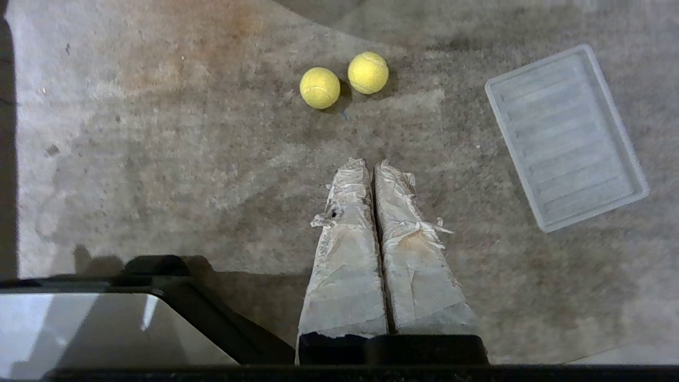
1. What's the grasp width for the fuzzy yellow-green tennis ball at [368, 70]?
About 6.4 centimeters
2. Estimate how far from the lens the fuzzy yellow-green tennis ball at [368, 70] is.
About 54.5 centimeters
